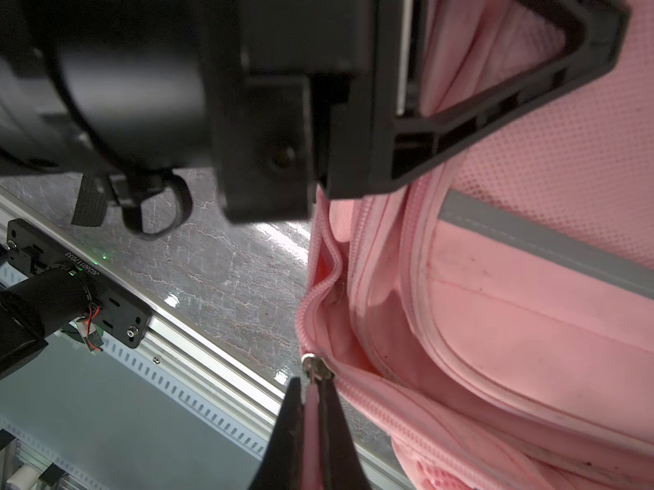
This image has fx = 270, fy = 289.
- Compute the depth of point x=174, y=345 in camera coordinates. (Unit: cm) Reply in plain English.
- Point x=174, y=345 sits about 34.0 cm away.
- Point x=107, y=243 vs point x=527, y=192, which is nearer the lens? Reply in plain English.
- Point x=527, y=192 is in front.
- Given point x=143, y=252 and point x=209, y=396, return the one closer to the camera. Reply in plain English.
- I'd say point x=143, y=252.
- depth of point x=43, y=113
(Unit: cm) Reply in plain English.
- Somewhere near 5.2 cm.
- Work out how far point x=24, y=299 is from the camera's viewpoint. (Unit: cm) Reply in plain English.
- The camera is 26.1 cm from point x=24, y=299.
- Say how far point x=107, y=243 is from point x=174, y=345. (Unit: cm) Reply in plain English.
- They're about 14.0 cm apart.
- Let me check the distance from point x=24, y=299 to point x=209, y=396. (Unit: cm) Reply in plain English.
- Straight line: 22.7 cm.
